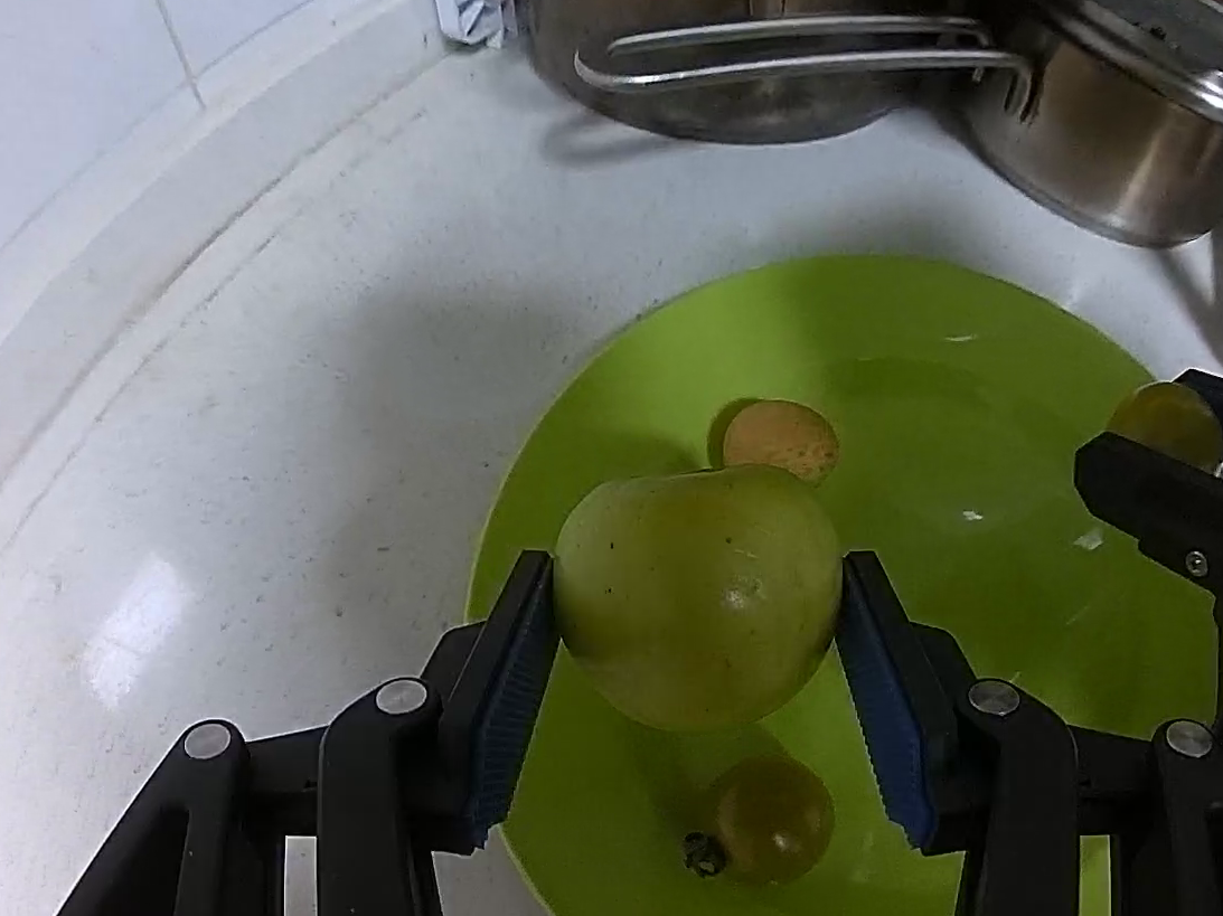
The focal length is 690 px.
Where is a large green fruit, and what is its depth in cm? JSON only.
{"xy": [698, 611], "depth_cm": 9.5}
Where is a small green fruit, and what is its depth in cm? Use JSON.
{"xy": [770, 820], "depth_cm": 11.5}
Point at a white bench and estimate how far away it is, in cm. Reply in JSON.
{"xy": [178, 482], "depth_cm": 17.6}
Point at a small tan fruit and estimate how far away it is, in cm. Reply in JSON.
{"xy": [781, 443], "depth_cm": 16.3}
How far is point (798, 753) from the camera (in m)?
0.14
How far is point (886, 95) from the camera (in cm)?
26.8
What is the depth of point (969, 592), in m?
0.17
